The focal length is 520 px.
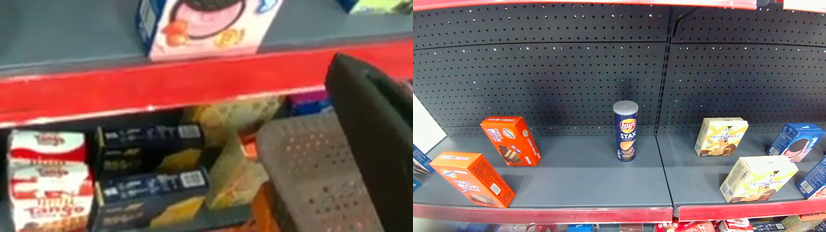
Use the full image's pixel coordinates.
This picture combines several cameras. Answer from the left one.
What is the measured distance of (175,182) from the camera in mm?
716

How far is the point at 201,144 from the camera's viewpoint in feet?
2.534

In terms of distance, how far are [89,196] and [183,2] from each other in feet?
1.132

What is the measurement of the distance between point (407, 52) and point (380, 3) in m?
0.053

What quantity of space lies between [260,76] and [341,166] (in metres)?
0.149

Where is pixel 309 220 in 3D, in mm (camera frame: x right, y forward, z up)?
(76, 442, -82)

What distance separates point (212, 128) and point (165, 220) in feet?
0.490

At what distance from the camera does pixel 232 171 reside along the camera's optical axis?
2.397 ft

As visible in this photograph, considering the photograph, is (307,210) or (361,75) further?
(307,210)

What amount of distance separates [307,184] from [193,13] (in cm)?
24.1

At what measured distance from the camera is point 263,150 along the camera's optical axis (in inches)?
18.55

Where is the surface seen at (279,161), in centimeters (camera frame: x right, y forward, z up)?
(5.8, 47.3, -3.9)

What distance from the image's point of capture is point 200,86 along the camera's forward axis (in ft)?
1.429

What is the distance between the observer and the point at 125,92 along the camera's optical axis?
0.408m

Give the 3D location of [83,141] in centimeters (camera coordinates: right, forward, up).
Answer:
(-16.2, 66.3, -3.4)

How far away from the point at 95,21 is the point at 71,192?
27.9 centimetres

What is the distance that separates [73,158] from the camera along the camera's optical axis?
2.112 ft

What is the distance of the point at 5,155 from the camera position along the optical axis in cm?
66.6

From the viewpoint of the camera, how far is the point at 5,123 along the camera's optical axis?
1.222 feet

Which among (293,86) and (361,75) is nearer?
(361,75)
